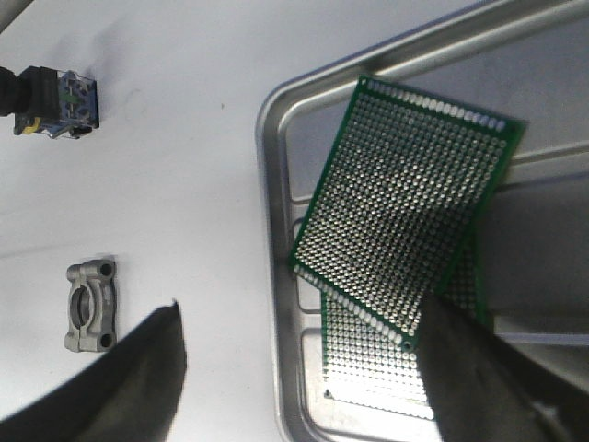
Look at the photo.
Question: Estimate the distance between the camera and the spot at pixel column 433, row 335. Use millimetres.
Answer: 103

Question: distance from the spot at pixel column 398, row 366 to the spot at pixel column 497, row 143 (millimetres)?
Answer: 81

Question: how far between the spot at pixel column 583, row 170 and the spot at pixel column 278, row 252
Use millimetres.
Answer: 109

